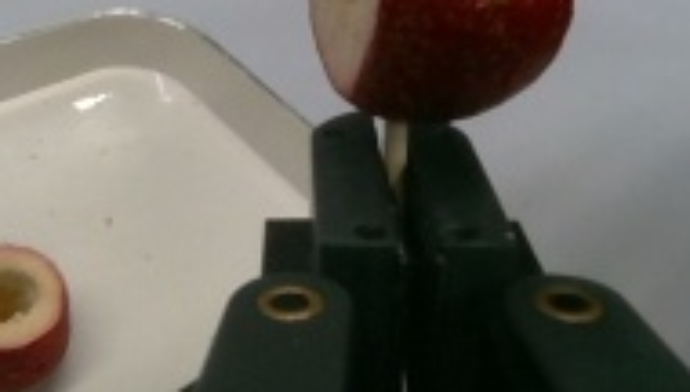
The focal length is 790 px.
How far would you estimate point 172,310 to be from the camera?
19.6 cm

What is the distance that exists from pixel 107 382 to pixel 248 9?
170mm

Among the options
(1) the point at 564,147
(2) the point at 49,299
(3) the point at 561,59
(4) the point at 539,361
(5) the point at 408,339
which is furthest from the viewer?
(3) the point at 561,59

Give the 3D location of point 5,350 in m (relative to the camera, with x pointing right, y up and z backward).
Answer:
(-0.068, -0.031, -0.157)

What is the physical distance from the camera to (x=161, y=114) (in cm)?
24.4

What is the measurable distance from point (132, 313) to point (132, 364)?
0.01m

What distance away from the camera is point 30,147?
0.22 metres

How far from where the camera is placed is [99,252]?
202 millimetres

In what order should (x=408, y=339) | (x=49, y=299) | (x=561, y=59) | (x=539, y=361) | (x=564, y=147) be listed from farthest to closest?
(x=561, y=59), (x=564, y=147), (x=49, y=299), (x=408, y=339), (x=539, y=361)

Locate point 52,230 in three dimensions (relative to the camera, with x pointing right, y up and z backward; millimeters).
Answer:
(-76, -9, -203)

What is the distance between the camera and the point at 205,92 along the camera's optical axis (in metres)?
0.25

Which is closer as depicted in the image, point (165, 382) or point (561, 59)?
point (165, 382)

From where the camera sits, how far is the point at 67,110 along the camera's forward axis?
9.23 inches

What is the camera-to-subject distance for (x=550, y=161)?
280mm

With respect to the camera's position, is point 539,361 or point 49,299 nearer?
point 539,361

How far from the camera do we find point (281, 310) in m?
0.07

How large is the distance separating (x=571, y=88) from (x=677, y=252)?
0.272ft

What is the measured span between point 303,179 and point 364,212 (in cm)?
15.2

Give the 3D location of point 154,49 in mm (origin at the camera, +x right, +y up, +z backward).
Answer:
(-63, 48, -254)

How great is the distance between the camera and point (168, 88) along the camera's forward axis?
0.25m

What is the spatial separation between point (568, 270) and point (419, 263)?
173 millimetres

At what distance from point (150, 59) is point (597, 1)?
226 millimetres

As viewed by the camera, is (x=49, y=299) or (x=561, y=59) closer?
(x=49, y=299)
